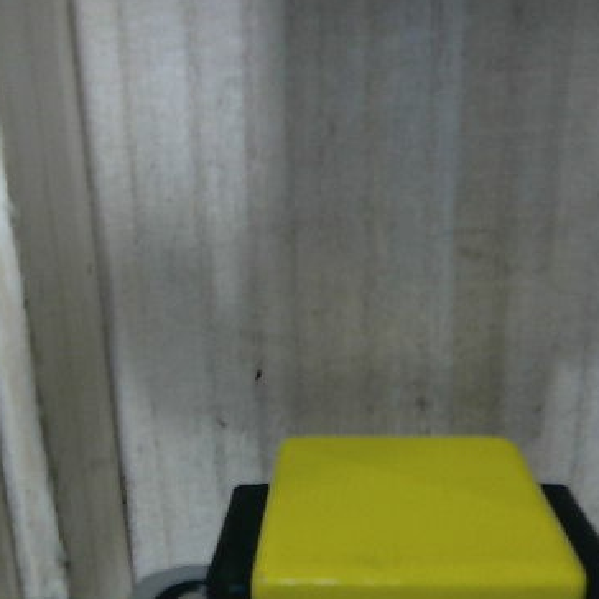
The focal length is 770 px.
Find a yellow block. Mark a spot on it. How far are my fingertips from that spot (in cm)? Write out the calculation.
Where the fingertips would meet: at (389, 464), depth ≈ 15.9 cm
Yellow block: at (417, 555), depth ≈ 11.7 cm
Forward = object depth - fingertip depth = 11.7 - 15.9 = -4.2 cm
Right of the fingertips ≈ 0.1 cm
Down from the fingertips ≈ 0.3 cm
Straight-line distance = √(forward² + right² + down²) = √((-4.2)² + 0.1² + 0.3²) = 4.2 cm
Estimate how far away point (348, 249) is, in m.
0.162
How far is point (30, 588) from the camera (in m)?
0.142
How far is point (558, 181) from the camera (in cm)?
15.8
